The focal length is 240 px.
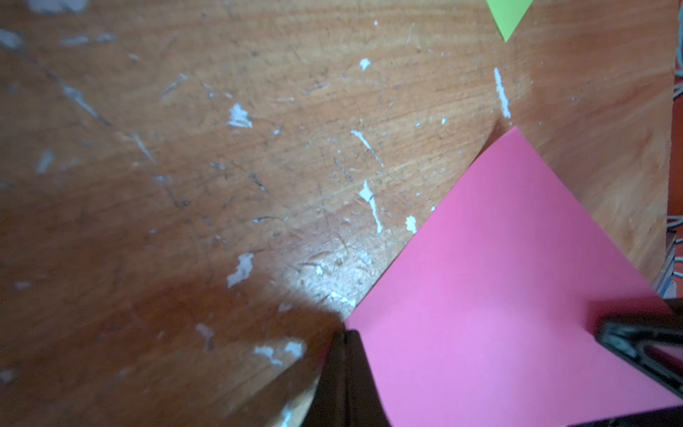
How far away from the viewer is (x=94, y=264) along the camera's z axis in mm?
60

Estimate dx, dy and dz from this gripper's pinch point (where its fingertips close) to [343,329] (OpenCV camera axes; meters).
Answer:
(0.000, -0.004, 0.001)

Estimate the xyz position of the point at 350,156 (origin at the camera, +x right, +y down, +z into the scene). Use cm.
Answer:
(0.3, -1.8, 9.2)

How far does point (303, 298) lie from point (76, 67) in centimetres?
8.4

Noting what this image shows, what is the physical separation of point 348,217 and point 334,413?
56mm

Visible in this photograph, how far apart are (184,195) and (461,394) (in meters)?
0.145

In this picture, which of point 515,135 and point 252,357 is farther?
point 515,135

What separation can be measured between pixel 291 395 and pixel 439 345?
0.072 meters

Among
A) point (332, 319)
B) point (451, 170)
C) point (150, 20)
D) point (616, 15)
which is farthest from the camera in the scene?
point (616, 15)

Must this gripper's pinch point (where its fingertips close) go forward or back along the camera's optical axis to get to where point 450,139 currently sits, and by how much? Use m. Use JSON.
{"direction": "forward", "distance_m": 0.021}

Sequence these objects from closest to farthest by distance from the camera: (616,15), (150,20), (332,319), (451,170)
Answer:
(150,20)
(332,319)
(451,170)
(616,15)

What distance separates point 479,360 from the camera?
12.2cm

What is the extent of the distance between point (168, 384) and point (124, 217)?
47 mm

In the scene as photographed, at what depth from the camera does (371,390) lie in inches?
2.61

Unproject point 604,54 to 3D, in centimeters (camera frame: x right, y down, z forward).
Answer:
(21.1, -11.6, 19.2)

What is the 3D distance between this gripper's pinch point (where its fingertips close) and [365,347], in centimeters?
1.1

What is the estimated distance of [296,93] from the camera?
8.0 centimetres

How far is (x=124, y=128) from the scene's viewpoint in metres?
0.061

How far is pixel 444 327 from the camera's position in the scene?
0.117 metres

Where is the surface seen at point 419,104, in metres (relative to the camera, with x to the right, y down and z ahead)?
(0.034, -0.043, 0.105)

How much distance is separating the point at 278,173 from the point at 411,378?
10.5 centimetres

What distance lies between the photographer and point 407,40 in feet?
0.326

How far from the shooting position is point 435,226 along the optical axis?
116 mm

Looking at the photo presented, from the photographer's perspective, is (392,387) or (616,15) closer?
(392,387)

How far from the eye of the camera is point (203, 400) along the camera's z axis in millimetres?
75

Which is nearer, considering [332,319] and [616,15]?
[332,319]

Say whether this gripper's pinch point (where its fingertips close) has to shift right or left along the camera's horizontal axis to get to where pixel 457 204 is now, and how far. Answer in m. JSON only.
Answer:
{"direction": "right", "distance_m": 0.058}
